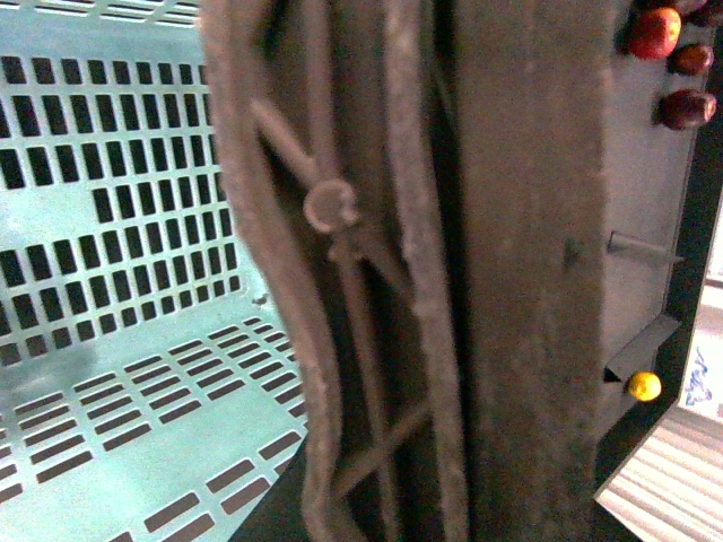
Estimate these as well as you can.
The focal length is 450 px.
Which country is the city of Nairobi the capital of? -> Kenya
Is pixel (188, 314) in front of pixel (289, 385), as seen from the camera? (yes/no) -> No.
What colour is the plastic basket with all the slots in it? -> The basket is a pale mint green.
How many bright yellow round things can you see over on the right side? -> There is one bright yellow round thing on the right.
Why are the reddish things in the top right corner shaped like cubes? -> They aren't cubes; the reddish things in the top right corner are rounded.
